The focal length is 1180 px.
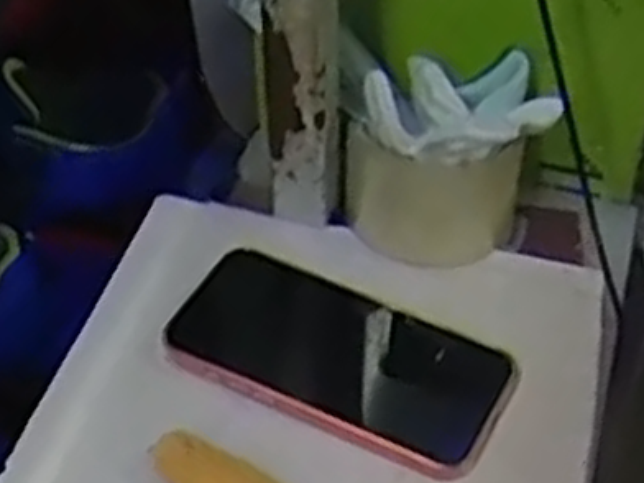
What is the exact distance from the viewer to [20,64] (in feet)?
2.359

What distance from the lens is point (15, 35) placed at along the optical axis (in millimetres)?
747

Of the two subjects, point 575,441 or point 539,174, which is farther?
point 539,174

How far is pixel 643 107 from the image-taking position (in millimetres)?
690

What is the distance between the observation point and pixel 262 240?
0.635 metres

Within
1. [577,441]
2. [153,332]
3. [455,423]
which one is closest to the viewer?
[577,441]

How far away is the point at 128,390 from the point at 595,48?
309 mm

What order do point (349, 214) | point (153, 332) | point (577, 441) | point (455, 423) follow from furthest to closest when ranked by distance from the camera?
1. point (455, 423)
2. point (349, 214)
3. point (153, 332)
4. point (577, 441)

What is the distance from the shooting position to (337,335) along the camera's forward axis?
2.941ft

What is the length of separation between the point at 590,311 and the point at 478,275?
62 mm

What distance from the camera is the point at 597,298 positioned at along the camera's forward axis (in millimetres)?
619

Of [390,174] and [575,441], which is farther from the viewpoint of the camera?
[390,174]

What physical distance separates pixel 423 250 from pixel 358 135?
0.255 ft

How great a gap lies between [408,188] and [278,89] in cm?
8.9

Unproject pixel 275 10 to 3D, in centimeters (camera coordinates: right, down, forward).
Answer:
(-2.2, -10.9, 56.2)

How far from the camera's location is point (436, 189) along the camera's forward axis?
2.070 feet

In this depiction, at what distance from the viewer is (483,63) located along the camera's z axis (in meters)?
0.676

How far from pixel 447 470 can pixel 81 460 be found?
0.566 feet

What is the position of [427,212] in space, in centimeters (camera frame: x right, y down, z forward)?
(5.8, -1.6, 64.1)

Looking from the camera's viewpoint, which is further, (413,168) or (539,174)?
(539,174)

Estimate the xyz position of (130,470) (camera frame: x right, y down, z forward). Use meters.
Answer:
(-0.089, 0.107, 0.548)

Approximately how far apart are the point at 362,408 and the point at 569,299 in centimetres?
34.2
